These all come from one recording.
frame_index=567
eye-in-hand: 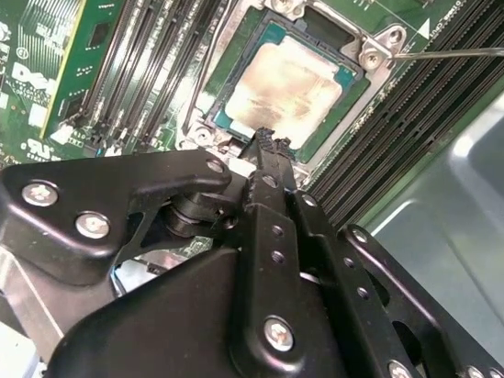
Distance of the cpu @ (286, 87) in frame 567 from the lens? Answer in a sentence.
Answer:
It's roughly 16.1 cm from the lens.
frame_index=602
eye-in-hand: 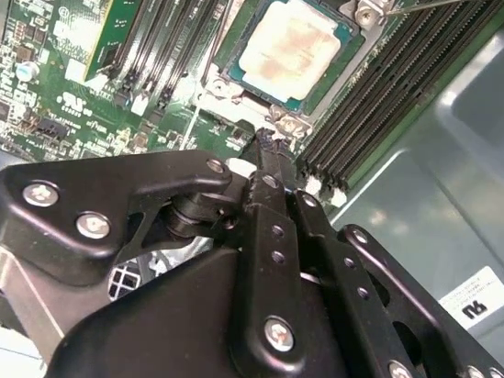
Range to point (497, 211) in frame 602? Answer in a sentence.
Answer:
That's 15.6 cm.
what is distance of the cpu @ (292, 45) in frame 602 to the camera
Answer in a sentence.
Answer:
The depth is 18.6 cm.
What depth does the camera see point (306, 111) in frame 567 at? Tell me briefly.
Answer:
About 16.8 cm from the camera.
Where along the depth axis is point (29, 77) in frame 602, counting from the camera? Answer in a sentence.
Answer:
It's roughly 19.0 cm from the lens.
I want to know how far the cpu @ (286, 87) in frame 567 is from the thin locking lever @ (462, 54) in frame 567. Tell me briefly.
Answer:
Close to 6.7 cm.
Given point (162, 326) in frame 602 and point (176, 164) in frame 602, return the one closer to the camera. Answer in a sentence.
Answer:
It looks like point (162, 326) in frame 602 is nearer.
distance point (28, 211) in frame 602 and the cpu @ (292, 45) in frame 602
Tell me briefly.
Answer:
Around 15.8 cm, point to point.
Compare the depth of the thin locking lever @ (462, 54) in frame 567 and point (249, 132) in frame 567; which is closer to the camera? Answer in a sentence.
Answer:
It's the thin locking lever @ (462, 54) in frame 567.
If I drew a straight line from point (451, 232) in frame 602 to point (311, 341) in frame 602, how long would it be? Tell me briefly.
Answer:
Around 12.7 cm.
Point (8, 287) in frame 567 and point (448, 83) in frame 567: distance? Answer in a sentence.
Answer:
It comes to 18.4 cm.
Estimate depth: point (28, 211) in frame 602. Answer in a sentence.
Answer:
I'd estimate 6.3 cm.
